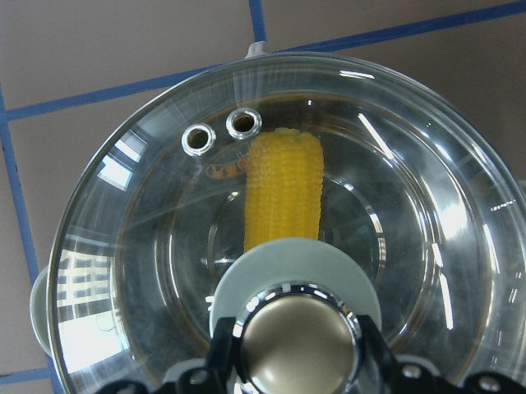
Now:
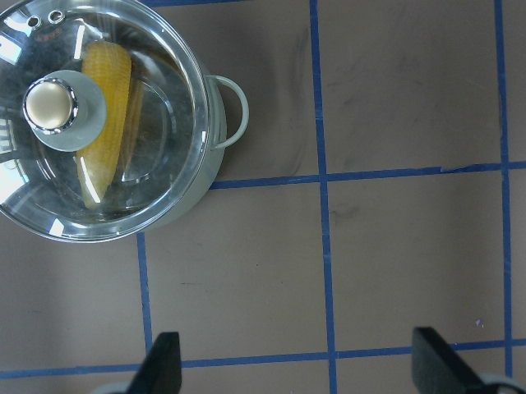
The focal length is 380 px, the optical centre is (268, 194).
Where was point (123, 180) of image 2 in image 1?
hidden
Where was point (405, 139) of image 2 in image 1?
out of view
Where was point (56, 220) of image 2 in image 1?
out of view
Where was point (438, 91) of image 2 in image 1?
out of view
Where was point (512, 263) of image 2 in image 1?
out of view
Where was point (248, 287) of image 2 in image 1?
out of view
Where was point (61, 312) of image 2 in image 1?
out of view
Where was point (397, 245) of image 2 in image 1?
out of view
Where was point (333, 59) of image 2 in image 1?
out of view
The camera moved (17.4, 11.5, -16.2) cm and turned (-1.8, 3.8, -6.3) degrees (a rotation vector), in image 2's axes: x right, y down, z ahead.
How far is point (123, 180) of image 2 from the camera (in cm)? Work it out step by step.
In image 1: hidden, so can't triangulate
Depth by eye: about 43.7 cm
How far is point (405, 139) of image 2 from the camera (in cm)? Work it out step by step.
In image 1: out of view, so can't triangulate
Depth by eye: about 48.8 cm
